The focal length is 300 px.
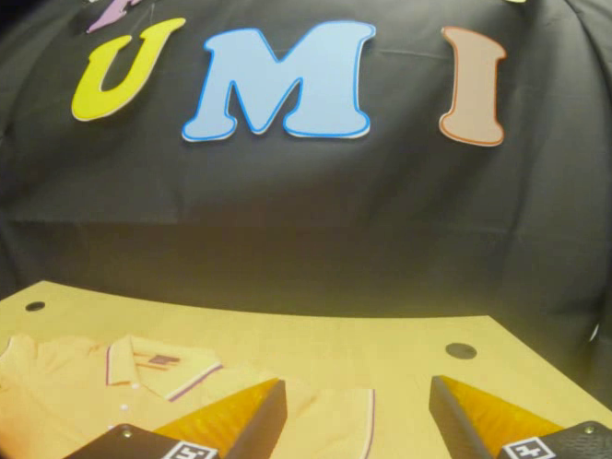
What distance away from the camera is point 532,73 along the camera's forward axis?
415mm

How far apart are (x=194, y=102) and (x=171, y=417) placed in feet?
1.904

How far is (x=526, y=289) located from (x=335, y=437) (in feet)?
1.660

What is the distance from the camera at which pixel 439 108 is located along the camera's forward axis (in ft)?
1.501

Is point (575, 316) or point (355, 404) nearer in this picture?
point (355, 404)

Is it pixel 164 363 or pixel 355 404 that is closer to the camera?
pixel 355 404

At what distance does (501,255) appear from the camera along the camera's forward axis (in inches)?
18.90

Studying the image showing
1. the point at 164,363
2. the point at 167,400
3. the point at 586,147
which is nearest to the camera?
the point at 167,400

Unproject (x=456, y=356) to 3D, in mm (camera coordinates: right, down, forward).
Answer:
(213, 207, 349)

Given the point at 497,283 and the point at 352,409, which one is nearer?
the point at 352,409

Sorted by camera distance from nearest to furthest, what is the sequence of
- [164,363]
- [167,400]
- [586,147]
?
[167,400] → [164,363] → [586,147]

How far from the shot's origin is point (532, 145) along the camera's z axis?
1.438ft

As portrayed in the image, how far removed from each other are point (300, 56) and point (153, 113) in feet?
1.054

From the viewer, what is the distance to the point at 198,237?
1.716ft

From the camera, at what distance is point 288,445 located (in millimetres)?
202

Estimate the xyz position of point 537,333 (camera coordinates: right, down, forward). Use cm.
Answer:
(50.5, 25.4, 46.6)

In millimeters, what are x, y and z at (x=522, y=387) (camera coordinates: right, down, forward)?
(267, 226, 248)

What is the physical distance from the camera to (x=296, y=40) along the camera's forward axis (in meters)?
0.482

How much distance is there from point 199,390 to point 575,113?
0.885 meters

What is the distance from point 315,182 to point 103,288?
0.546 m

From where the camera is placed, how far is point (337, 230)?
0.502m

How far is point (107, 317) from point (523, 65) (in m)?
1.014

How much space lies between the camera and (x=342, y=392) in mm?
289
